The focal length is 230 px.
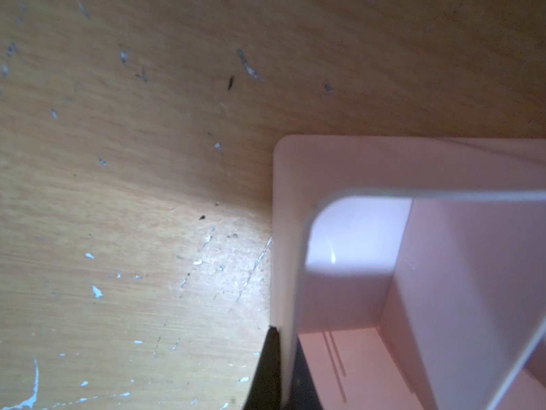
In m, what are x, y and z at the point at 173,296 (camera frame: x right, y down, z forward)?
(-0.056, 0.048, 0.128)

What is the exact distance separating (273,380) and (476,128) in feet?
0.454

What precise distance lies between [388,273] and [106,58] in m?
0.172

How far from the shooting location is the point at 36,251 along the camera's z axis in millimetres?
108

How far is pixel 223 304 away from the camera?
0.134 metres

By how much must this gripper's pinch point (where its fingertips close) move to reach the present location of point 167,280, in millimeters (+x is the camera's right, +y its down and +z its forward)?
(-57, -12, 28)

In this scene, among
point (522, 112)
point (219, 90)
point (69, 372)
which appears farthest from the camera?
point (69, 372)

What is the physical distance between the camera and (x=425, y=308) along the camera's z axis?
0.408ft

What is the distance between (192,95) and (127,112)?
2.7cm

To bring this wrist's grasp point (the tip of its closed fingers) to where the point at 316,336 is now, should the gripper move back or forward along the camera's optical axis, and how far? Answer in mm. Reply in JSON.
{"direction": "forward", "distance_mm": 54}

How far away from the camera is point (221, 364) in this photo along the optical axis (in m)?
0.155

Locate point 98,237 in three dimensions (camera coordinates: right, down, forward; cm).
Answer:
(-8.4, 1.4, 10.9)

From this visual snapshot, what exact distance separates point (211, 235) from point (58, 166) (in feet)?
0.227

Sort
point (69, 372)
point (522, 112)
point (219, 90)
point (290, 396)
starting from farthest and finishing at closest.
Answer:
point (69, 372) → point (522, 112) → point (219, 90) → point (290, 396)

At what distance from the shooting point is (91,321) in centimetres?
12.9

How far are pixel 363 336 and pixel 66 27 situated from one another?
0.206m

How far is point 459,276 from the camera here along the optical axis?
10.5cm

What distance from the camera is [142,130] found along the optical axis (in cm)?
9.4

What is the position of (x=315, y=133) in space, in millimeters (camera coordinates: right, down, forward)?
(19, -30, 103)

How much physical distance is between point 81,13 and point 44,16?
1.2 cm

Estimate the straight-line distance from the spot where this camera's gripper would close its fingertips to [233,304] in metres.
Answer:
0.046

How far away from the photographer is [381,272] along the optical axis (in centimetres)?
14.2

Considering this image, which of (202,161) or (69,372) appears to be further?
(69,372)

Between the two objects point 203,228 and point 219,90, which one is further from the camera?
point 203,228

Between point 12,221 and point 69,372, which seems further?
point 69,372

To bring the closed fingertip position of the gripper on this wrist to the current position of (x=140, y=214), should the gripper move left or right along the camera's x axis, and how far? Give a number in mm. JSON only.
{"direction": "left", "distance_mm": 62}

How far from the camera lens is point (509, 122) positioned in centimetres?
11.5
